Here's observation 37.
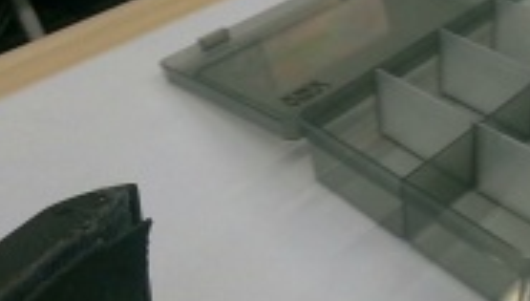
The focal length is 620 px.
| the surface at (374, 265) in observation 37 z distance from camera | 26.6 cm |
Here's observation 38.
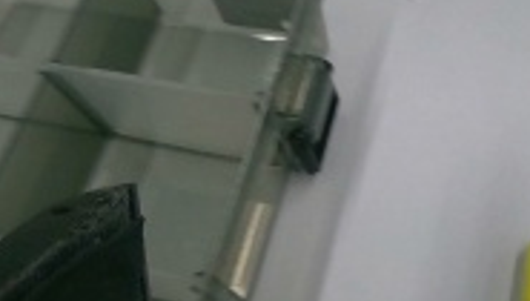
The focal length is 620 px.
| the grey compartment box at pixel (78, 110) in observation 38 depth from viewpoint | 20.3 cm |
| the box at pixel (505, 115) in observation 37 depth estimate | 27.4 cm |
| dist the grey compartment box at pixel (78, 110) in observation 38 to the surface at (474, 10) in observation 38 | 13.4 cm |
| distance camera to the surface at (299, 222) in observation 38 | 19.4 cm |
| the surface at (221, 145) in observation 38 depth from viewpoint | 19.9 cm |
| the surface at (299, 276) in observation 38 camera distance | 18.7 cm |
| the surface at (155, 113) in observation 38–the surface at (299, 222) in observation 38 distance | 5.3 cm |
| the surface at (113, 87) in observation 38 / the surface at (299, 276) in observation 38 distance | 7.5 cm |
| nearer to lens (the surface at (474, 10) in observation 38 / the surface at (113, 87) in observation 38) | the surface at (113, 87) in observation 38 |
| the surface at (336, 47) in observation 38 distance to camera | 21.9 cm |
